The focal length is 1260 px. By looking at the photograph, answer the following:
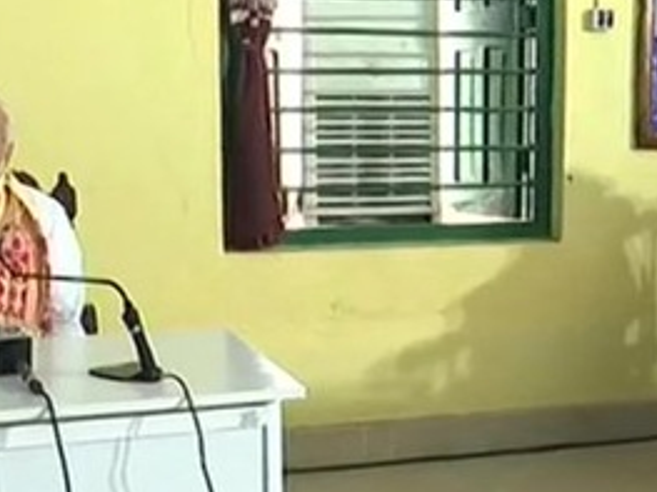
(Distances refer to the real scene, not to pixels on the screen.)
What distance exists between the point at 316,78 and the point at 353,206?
43 cm

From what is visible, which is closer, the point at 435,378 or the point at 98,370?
the point at 98,370

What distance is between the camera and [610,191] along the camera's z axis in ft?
13.7

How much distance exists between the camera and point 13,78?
3588mm

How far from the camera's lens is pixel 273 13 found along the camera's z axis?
12.6 feet

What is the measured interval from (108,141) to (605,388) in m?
1.86

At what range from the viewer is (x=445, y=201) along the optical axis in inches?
164

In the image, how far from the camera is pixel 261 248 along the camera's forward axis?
387cm

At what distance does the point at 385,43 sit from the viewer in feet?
13.1

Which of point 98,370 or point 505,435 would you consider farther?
point 505,435

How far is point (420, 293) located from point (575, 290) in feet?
1.80

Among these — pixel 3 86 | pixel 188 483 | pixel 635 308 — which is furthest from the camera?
pixel 635 308

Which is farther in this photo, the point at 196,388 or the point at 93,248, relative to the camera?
the point at 93,248

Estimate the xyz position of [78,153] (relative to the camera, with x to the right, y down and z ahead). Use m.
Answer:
(-0.73, -0.27, 3.67)

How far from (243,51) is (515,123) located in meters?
0.98

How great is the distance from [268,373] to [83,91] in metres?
1.86

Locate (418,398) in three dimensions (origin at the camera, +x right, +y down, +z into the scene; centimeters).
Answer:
(29, 49, 409)

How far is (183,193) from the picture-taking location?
12.4 ft

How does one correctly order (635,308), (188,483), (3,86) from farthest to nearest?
(635,308), (3,86), (188,483)

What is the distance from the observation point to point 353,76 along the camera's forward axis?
397 cm

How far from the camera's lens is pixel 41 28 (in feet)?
11.8

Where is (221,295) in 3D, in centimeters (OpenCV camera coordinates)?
(-33, 15, 384)

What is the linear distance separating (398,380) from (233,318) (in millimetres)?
589
